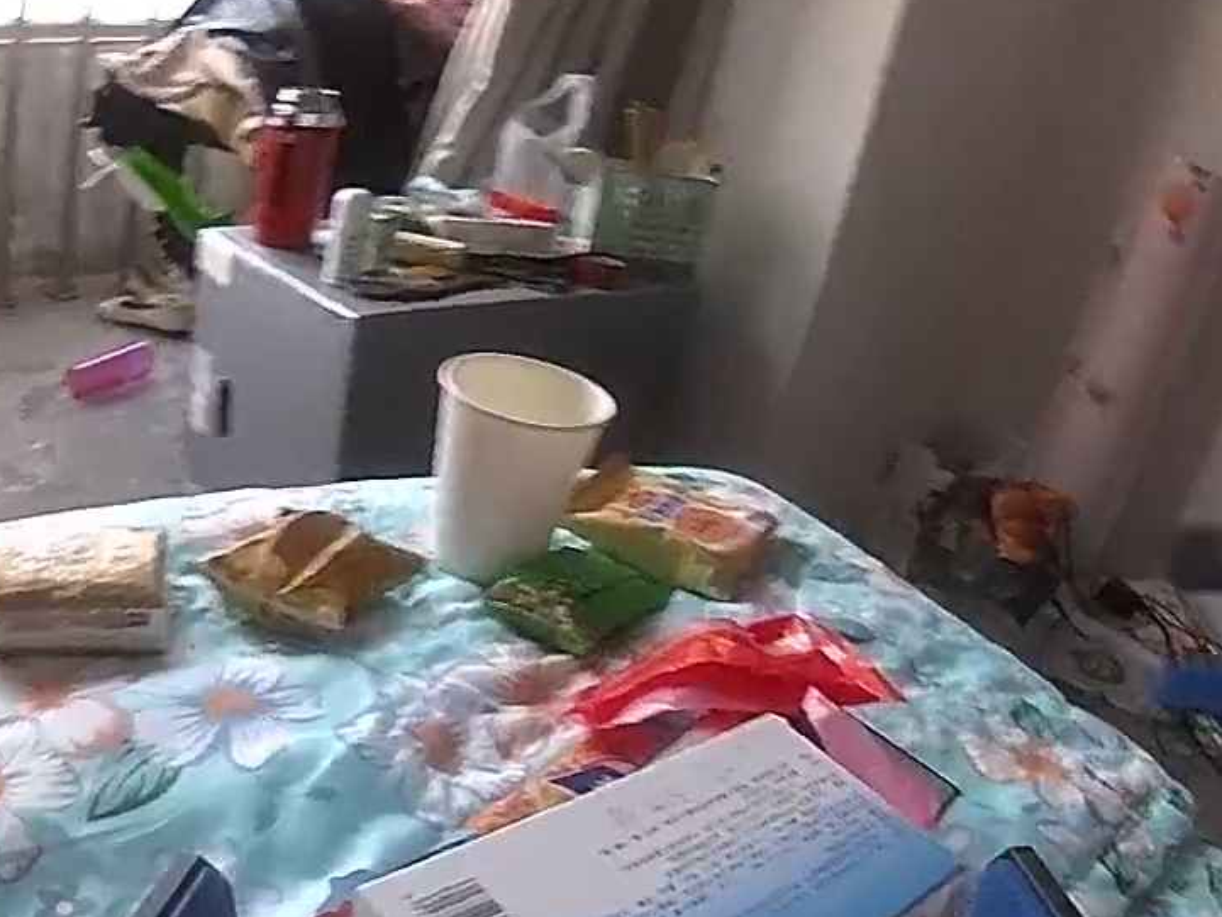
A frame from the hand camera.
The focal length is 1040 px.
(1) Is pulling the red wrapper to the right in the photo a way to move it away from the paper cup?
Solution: Yes.
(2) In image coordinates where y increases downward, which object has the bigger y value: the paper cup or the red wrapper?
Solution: The red wrapper.
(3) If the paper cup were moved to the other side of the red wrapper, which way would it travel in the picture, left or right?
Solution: Right.
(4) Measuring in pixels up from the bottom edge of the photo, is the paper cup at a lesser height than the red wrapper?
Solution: No.
